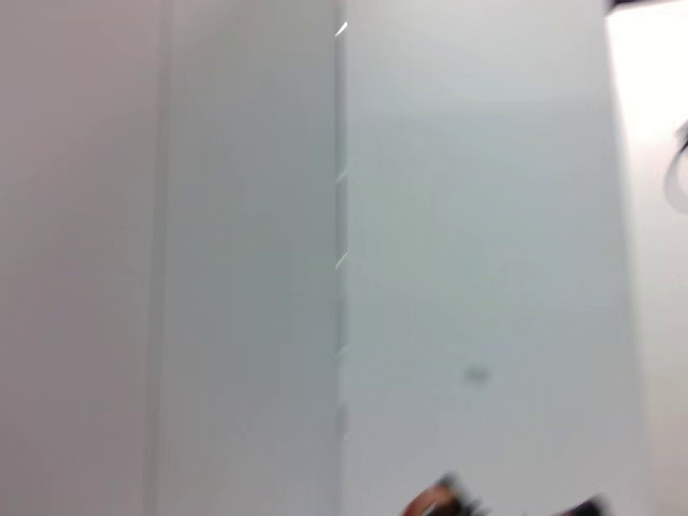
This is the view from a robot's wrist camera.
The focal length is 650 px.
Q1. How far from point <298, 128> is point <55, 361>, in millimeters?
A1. Roughly 452 mm in a straight line.

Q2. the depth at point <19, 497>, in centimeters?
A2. The depth is 58.0 cm.

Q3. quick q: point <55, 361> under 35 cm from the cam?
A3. no

